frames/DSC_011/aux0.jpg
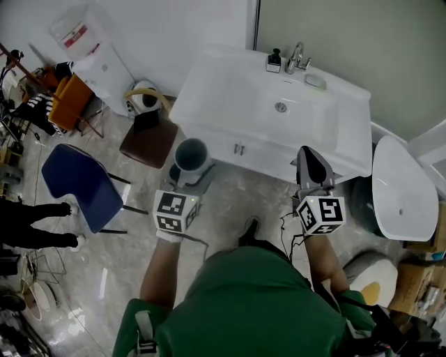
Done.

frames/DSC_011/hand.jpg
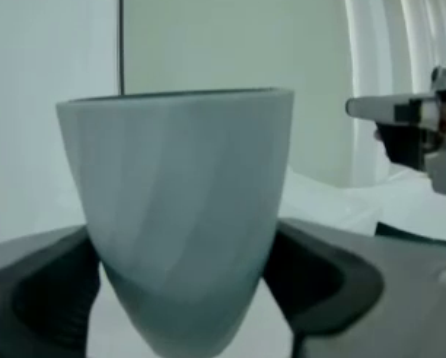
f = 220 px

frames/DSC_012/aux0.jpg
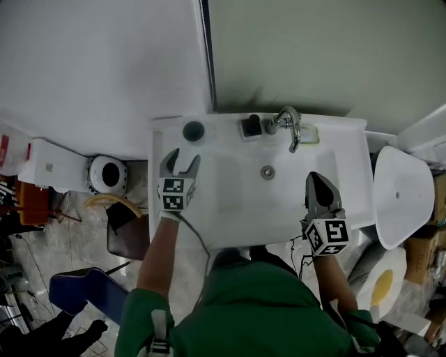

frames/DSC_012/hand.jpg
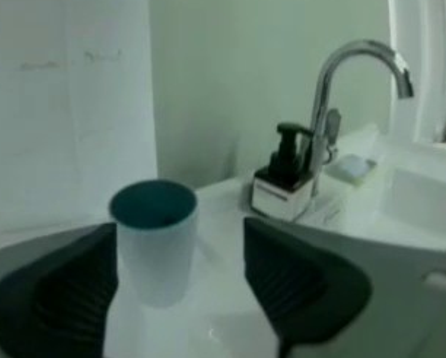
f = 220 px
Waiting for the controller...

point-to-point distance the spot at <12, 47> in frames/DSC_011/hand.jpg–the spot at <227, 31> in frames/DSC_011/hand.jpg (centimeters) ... 105.1
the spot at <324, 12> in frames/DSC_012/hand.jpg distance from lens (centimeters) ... 59.8
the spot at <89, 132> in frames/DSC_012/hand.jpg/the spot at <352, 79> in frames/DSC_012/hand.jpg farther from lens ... spot at <352, 79> in frames/DSC_012/hand.jpg
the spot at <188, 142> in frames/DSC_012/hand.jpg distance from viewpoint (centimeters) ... 47.2
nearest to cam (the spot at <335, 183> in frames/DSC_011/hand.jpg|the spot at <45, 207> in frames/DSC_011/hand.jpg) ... spot at <45, 207> in frames/DSC_011/hand.jpg
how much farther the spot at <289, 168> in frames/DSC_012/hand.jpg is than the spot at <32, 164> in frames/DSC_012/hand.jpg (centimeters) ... 13.7
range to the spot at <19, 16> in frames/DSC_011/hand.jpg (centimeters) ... 46.9
